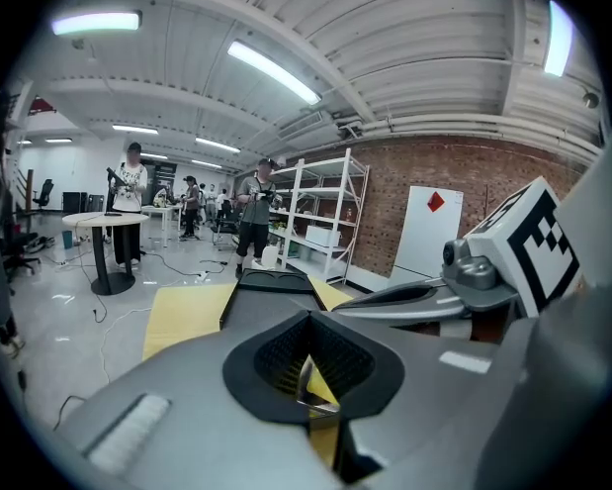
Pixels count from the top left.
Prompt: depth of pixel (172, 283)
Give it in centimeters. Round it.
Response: 250 centimeters

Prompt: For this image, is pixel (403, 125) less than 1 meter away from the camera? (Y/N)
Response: N

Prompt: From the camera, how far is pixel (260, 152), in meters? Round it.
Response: 7.45 meters

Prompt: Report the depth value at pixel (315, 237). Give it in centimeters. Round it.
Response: 387 centimeters

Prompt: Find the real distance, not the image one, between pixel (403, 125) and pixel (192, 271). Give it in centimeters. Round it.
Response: 635 centimeters

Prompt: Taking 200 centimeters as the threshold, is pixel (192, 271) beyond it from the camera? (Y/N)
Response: Y

